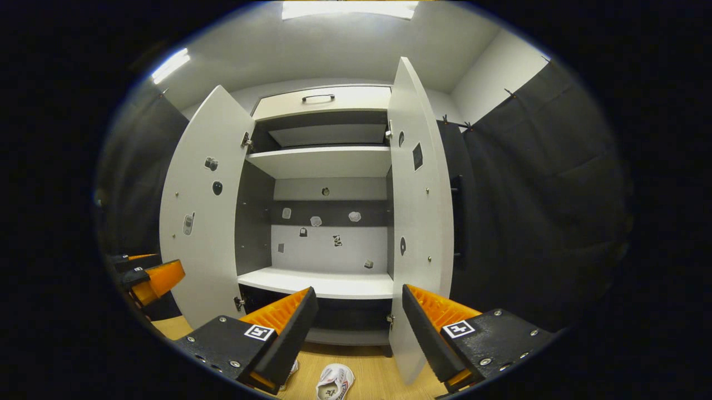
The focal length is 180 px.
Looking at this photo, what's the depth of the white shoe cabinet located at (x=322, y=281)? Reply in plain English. The range from the camera to the white shoe cabinet located at (x=322, y=281) is 50.8 cm.
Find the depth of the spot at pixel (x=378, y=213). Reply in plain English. From where the picture was taken, the spot at pixel (x=378, y=213) is about 71.2 cm away.
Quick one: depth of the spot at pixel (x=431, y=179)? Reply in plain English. The z-distance from the camera to the spot at pixel (x=431, y=179) is 20.6 cm.
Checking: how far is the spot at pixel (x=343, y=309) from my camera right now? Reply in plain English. As far as I can tell, the spot at pixel (x=343, y=309) is 60.2 cm from the camera.
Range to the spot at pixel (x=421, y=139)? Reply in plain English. In this image, the depth of the spot at pixel (x=421, y=139) is roughly 23.1 cm.
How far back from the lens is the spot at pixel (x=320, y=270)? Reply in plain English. The spot at pixel (x=320, y=270) appears at a camera distance of 65.1 cm.
